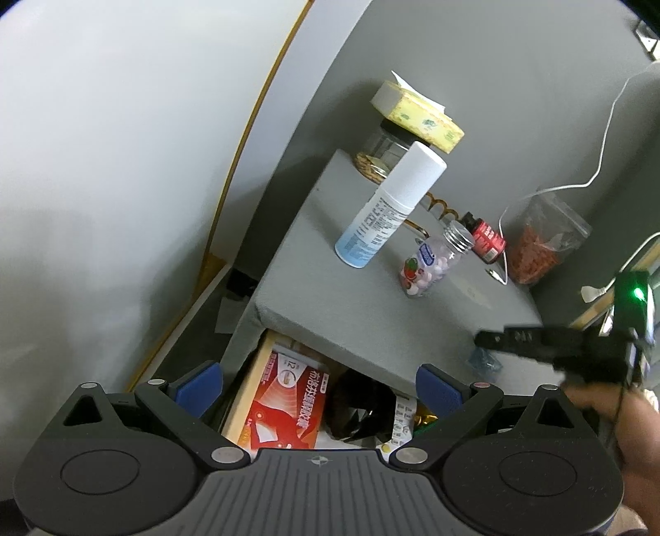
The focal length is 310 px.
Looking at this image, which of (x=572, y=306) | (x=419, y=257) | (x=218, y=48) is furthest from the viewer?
(x=572, y=306)

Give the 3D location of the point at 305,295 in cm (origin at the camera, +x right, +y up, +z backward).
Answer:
(-1.7, -0.8, -21.9)

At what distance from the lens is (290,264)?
0.233 metres

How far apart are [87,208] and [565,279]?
64.8 centimetres

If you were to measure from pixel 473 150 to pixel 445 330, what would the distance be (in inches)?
13.57

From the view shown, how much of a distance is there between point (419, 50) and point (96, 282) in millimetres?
531

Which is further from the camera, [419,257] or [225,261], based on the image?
[225,261]

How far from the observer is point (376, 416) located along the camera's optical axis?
287 millimetres

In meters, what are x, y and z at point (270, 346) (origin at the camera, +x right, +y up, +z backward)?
(-0.052, -0.055, -0.268)

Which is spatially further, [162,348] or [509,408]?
[162,348]

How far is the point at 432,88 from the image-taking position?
0.400m

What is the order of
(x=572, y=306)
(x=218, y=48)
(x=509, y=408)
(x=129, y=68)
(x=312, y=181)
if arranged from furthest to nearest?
(x=312, y=181), (x=572, y=306), (x=218, y=48), (x=129, y=68), (x=509, y=408)

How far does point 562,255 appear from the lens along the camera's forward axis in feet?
1.388

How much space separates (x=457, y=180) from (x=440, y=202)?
0.055 meters

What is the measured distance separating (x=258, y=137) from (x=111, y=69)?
0.332 meters

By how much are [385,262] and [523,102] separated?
0.393 metres

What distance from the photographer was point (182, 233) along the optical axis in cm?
36.0

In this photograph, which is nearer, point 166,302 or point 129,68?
point 129,68

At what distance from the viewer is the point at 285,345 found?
307 millimetres

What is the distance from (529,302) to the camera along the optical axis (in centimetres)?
46.6

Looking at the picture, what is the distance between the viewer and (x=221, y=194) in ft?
1.354

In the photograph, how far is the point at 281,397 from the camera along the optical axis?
0.884 feet

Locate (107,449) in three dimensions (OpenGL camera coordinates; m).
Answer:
(-0.051, -0.038, -0.049)
